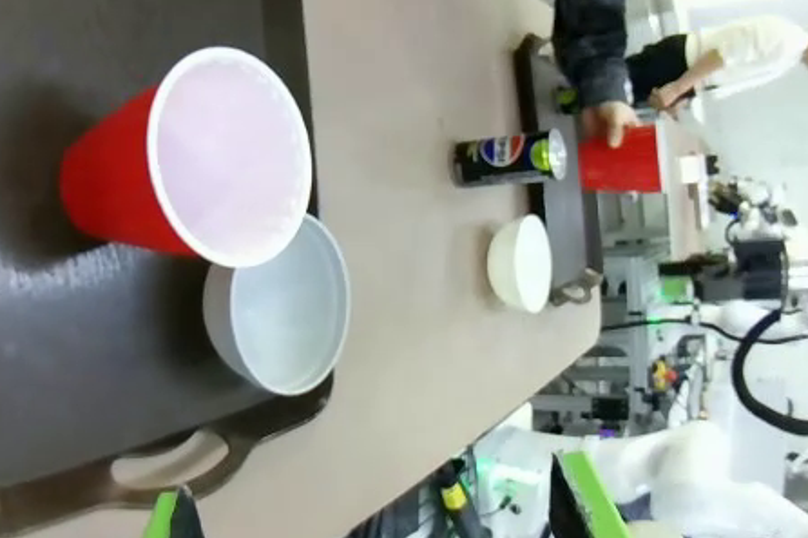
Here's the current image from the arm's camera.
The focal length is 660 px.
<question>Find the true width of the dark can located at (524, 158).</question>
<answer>1.9in</answer>
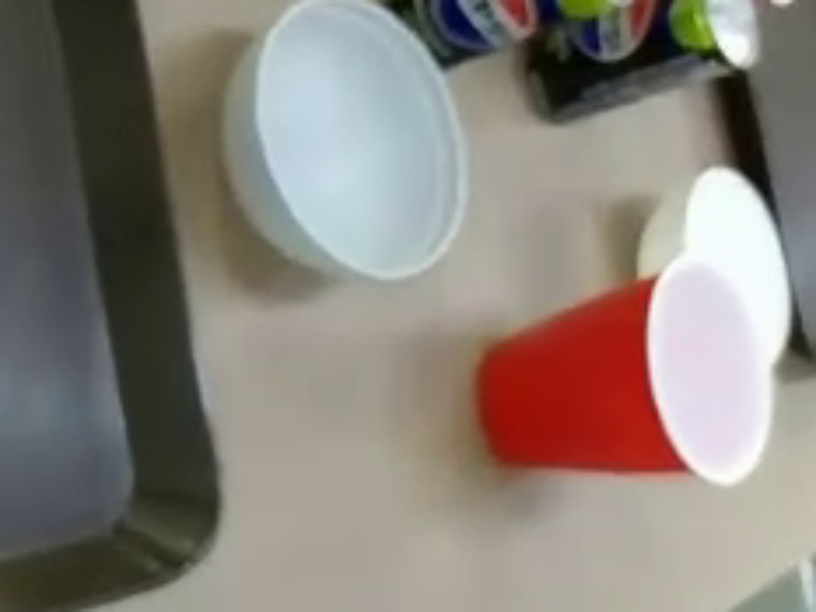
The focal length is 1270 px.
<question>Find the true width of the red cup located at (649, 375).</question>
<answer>3.2in</answer>
